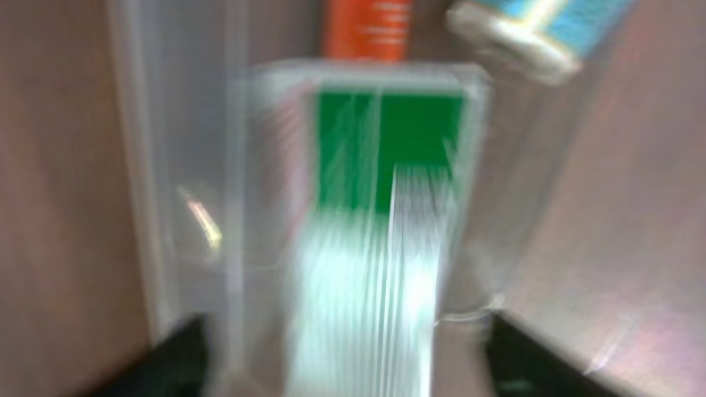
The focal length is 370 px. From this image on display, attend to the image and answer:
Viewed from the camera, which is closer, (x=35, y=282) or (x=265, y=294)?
(x=265, y=294)

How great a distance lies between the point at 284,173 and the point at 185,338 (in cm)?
11.6

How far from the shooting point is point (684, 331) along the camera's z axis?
17.4 cm

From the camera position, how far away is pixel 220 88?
0.577 feet

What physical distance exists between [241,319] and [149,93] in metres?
0.143

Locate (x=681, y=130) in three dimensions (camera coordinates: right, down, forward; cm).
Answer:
(12.7, -2.6, 14.2)

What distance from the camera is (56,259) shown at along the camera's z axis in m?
0.252

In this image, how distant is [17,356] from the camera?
1.029 ft

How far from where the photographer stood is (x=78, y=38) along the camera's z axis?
18.1 cm

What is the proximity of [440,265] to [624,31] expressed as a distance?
12.2 cm

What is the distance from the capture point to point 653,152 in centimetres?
14.7

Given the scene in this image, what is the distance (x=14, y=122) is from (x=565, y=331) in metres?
0.327

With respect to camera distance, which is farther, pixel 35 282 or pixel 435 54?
pixel 35 282

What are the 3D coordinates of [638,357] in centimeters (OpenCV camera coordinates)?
(14.4, 8.0, 18.5)

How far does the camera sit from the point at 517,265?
0.588 ft

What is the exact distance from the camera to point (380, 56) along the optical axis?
12.8 cm

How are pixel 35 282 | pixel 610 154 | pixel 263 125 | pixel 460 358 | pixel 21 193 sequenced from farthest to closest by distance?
pixel 35 282
pixel 21 193
pixel 460 358
pixel 263 125
pixel 610 154

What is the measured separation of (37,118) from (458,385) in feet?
0.947

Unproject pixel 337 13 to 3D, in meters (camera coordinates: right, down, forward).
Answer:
(-0.005, -0.062, 0.124)

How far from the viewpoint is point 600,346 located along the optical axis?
18.7cm

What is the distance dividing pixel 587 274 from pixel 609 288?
13 mm

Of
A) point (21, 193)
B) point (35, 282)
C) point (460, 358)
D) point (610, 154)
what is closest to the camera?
point (610, 154)

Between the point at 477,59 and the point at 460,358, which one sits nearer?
the point at 477,59
